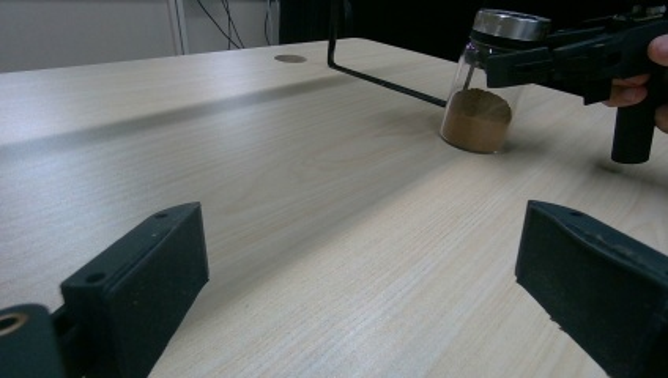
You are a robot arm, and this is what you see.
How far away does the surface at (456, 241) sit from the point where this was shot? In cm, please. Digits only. 20
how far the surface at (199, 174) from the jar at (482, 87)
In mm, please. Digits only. 227
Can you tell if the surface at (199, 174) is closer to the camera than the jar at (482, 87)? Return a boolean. true
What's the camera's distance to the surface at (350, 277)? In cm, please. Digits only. 17
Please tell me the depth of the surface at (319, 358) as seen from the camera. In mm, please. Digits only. 132
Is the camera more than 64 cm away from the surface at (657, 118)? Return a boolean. false
